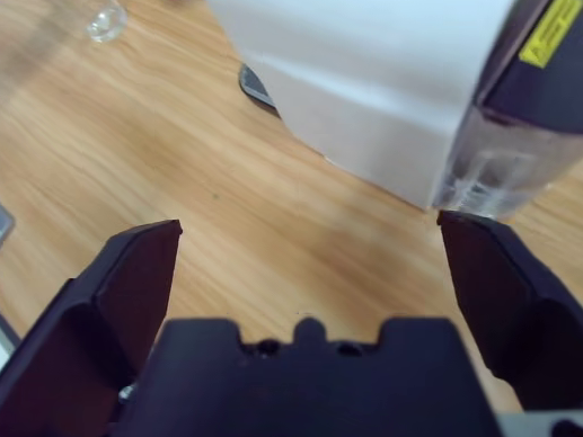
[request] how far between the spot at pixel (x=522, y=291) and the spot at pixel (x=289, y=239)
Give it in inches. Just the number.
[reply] 11.0
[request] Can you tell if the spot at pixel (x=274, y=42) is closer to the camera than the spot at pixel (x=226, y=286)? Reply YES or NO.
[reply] YES
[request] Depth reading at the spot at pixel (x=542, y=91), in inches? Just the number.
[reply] 6.1
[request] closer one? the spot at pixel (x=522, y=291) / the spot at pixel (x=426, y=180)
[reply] spot at pixel (x=522, y=291)
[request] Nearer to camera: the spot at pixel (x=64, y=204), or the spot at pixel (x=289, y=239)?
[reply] spot at pixel (x=289, y=239)
